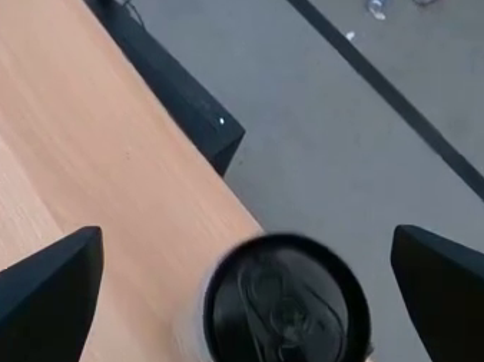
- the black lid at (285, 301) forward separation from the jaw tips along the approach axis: 0.03 m
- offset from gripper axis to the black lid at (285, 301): 0.01 m to the right and 0.04 m down
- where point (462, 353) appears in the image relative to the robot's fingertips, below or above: below
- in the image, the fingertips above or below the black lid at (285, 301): above
